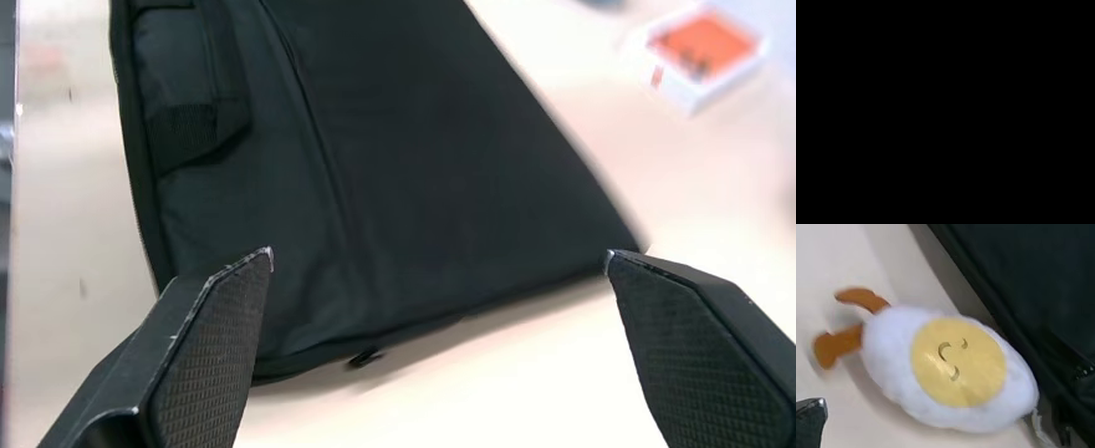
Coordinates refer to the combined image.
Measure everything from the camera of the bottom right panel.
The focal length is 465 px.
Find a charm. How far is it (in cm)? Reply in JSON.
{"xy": [941, 367], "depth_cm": 22.3}
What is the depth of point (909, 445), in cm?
24.2
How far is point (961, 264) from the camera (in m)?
0.29
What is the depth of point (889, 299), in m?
0.29
